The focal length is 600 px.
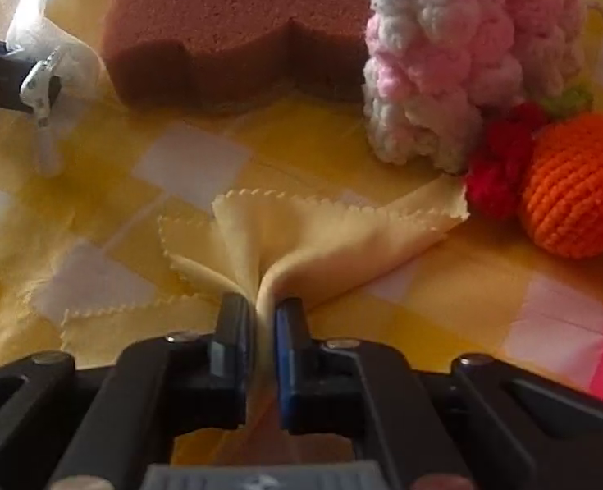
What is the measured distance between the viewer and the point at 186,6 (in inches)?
7.47

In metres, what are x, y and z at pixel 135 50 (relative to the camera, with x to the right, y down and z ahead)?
(-0.053, -0.061, 0.184)

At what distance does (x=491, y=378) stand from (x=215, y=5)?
152mm

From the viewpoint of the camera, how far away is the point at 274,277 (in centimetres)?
13.8

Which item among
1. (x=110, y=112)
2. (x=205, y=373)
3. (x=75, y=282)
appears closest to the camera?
(x=205, y=373)

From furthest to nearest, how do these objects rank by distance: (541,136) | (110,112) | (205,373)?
(110,112)
(541,136)
(205,373)

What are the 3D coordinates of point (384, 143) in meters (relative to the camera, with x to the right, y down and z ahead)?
(0.025, -0.031, 0.186)

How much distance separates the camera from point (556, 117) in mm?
163

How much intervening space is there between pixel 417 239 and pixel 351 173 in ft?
0.105

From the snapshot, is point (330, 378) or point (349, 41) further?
point (349, 41)

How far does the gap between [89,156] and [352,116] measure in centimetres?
9.0

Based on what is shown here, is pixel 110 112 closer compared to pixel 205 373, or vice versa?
pixel 205 373

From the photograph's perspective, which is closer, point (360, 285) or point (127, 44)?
point (360, 285)

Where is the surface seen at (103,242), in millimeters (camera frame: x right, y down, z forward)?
(-61, 0, 185)

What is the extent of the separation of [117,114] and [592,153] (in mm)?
156

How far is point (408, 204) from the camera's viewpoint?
7.24 inches

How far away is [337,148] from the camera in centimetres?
19.5

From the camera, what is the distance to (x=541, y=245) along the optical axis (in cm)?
16.6

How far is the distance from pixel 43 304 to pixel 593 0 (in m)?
0.238

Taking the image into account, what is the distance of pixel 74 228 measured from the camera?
0.614 ft

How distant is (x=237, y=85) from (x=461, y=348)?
10.8 cm

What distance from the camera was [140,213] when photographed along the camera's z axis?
0.189 m

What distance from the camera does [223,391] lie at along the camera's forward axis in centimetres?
9.2
